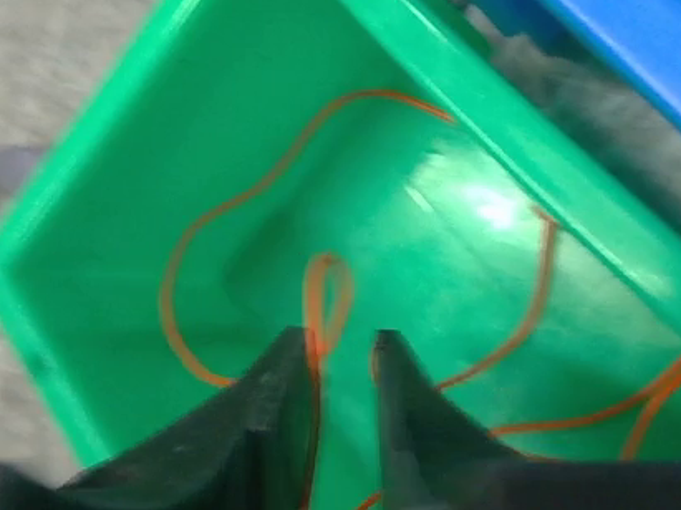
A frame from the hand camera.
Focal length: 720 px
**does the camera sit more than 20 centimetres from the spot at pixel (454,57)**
no

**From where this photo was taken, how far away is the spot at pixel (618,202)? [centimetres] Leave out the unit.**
10.5

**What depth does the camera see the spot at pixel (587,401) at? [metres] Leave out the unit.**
0.179

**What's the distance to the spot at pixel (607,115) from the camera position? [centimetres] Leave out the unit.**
18.2

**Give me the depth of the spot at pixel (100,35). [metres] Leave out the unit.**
0.278

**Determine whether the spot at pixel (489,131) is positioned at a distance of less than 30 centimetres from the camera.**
yes

